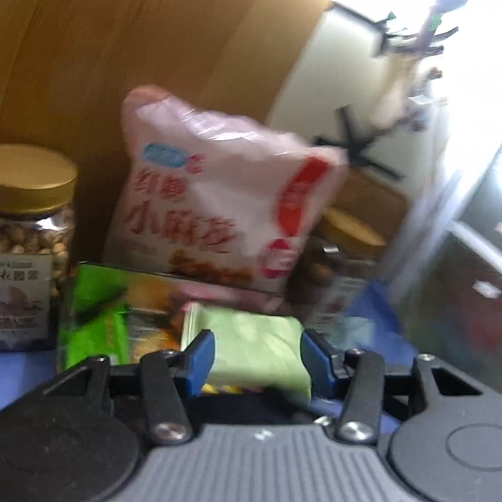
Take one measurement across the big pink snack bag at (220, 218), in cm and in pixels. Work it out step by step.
Real size ≈ 15.7 cm
Edge pixels: (209, 282), (238, 116)
Size in pixels = √((238 − 209)² + (282 − 116)²) = 169 px
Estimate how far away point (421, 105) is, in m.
0.311
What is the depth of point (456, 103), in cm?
46.0
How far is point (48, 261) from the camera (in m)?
0.187
